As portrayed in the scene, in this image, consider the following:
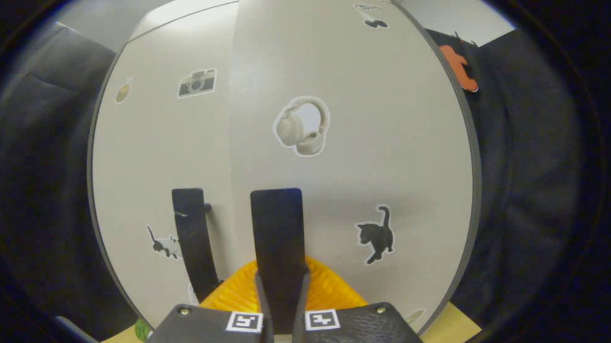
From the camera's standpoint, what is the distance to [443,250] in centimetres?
16.9

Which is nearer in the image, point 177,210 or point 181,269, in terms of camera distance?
point 177,210

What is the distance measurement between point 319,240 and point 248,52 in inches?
9.21

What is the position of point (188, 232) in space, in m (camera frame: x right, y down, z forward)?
(-0.093, 0.056, 0.132)

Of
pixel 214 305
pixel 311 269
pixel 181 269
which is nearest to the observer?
pixel 214 305

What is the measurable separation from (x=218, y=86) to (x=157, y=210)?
0.548ft

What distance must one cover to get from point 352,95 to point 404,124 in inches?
2.37

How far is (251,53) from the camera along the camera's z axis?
0.576 ft

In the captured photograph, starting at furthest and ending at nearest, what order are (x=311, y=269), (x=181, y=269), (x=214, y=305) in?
(x=181, y=269)
(x=311, y=269)
(x=214, y=305)

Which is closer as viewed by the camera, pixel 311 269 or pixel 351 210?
pixel 311 269

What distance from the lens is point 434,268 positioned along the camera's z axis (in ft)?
0.552

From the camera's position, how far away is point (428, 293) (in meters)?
0.167

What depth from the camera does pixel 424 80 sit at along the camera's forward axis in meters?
0.176

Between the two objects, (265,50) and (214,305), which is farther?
(265,50)

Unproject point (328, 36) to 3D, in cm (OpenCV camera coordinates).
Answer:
(3.2, -17.6, 17.7)

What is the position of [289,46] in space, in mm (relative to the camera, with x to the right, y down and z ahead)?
(-13, -155, 175)

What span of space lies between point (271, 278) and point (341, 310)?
0.207ft

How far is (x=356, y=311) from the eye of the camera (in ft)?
0.204

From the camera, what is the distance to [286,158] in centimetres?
17.0

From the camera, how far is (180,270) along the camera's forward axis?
0.540ft

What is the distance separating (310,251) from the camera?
0.167 metres

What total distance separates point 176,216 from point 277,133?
119 millimetres
